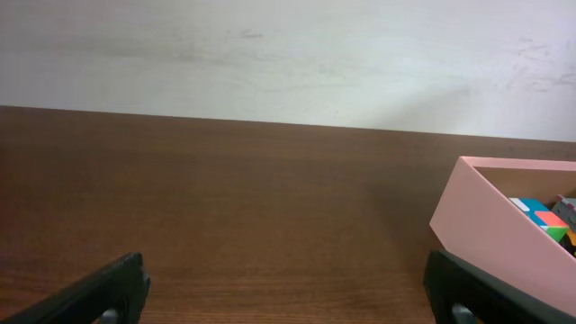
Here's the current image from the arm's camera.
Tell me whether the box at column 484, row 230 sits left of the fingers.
no
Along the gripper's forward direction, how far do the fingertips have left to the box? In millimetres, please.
Still 157mm.
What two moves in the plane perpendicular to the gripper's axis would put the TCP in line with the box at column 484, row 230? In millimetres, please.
It's 194mm to the right and 114mm down in the gripper's frame.
